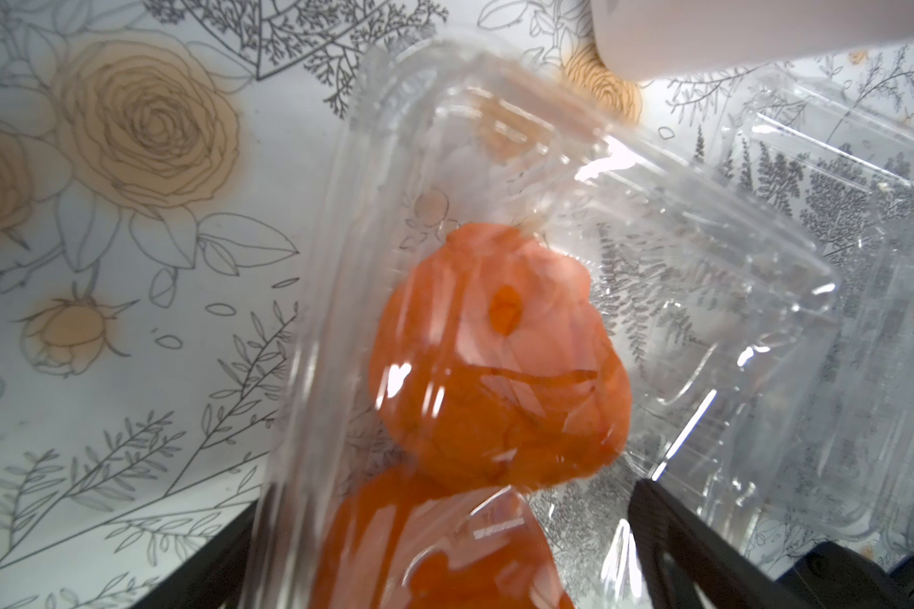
Query: What's the camera depth reading for the empty container at pixel (x=838, y=172) in centimeters? Say it as you would aloud.
Result: Nineteen centimetres
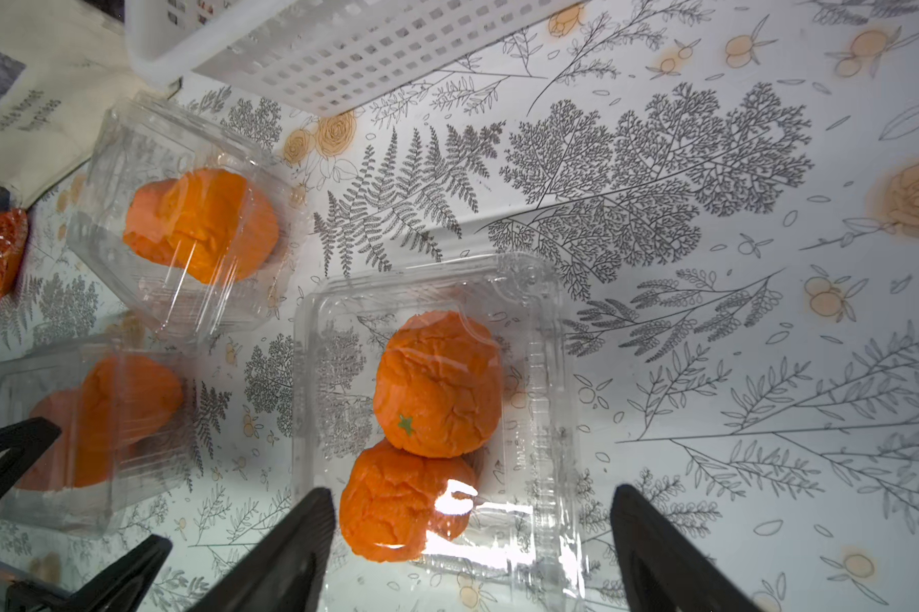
Query: What's the camera depth reading for the plain orange at pixel (x=397, y=504) in centimeters? Say it as you would aloud.
Result: Sixteen centimetres
